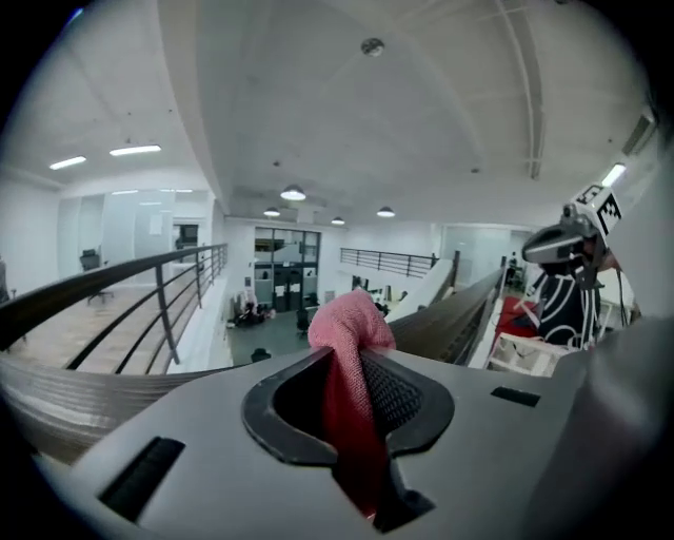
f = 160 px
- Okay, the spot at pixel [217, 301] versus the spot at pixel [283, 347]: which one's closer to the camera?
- the spot at pixel [217, 301]
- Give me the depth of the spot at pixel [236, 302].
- about 6.30 m
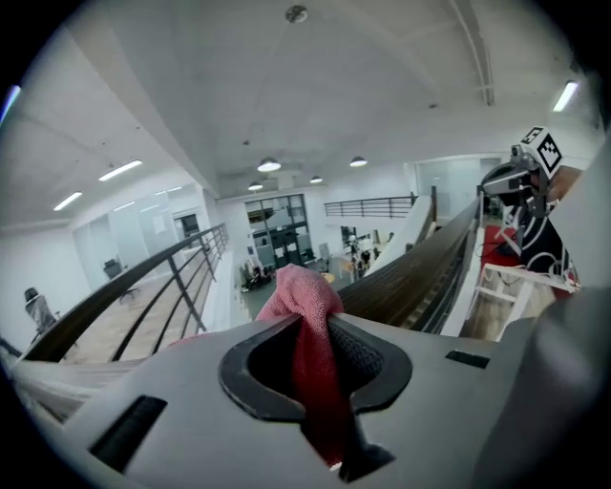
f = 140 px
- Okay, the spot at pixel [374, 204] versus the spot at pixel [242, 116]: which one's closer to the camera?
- the spot at pixel [242, 116]
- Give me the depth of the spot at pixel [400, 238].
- about 3.01 m
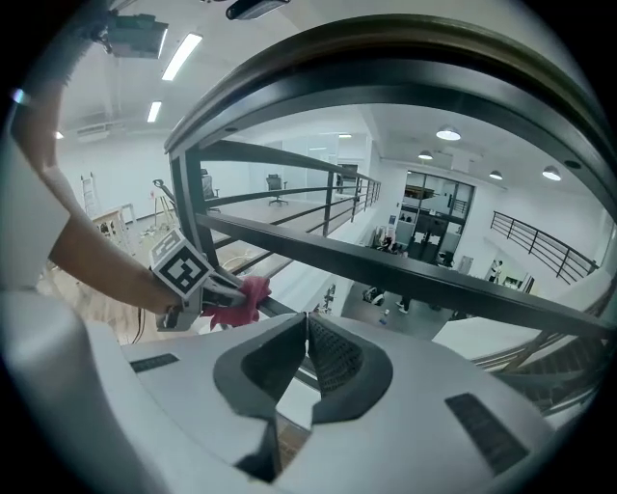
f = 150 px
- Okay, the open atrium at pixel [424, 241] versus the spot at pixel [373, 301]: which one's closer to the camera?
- the spot at pixel [373, 301]
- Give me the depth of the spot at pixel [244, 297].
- about 0.28 m
